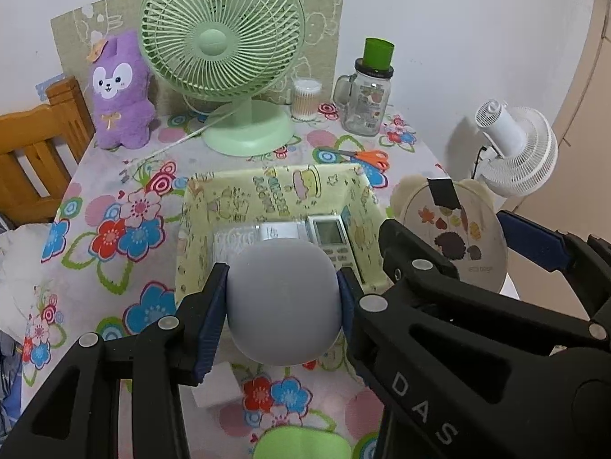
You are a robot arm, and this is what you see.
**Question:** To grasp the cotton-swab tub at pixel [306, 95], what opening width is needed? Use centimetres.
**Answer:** Around 6.1 centimetres across.

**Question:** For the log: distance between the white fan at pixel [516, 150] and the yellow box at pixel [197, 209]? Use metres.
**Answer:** Best guess: 0.791 metres.

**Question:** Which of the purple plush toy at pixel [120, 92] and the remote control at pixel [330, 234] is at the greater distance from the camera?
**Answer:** The farther one is the purple plush toy.

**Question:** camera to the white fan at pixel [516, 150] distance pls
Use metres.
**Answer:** Somewhere near 0.545 metres.

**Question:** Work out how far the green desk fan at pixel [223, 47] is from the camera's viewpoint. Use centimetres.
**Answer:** Maybe 28.2 centimetres.

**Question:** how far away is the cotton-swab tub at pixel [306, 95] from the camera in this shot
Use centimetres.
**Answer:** It's roughly 50.0 centimetres from the lens.

